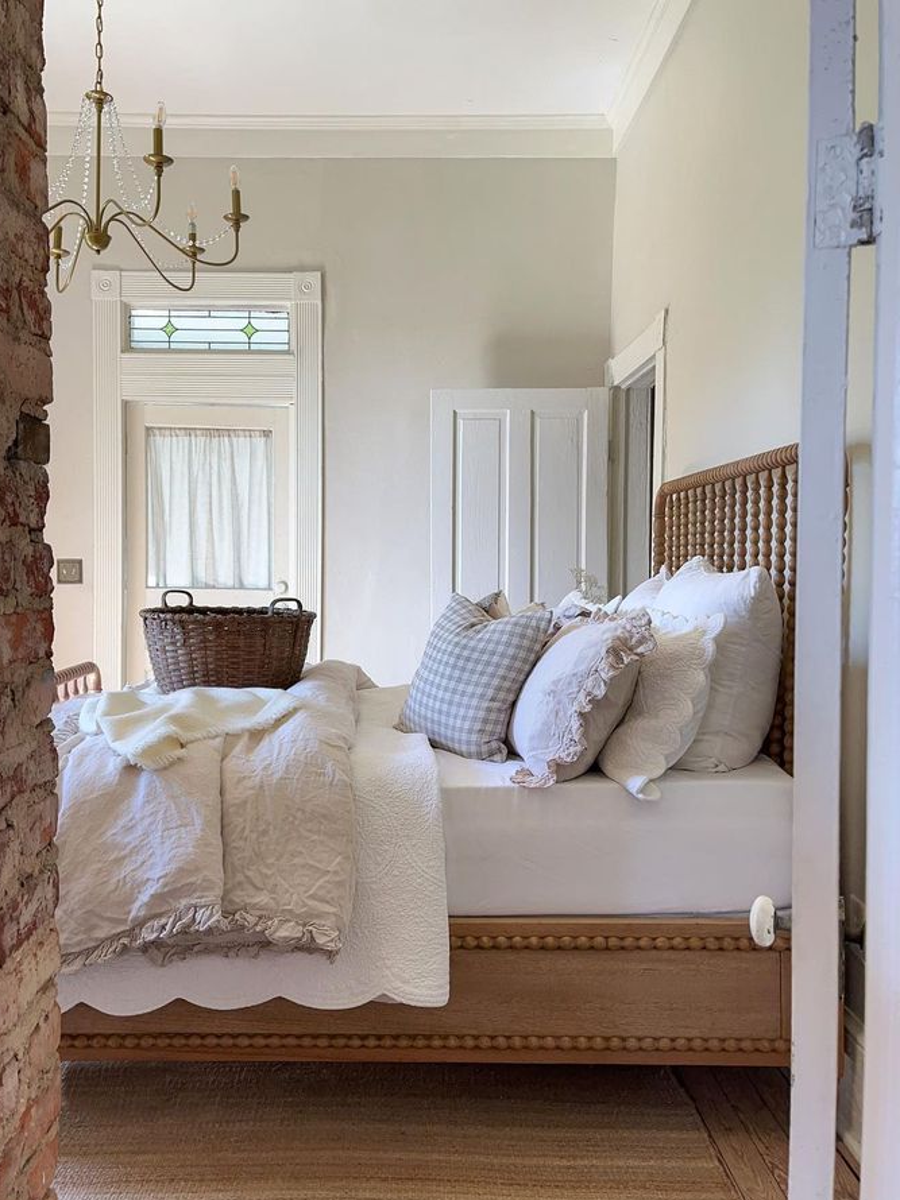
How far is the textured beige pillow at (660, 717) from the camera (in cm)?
210.0
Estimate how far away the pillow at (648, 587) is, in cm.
295.9
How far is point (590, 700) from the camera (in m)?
2.076
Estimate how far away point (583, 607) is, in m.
2.960
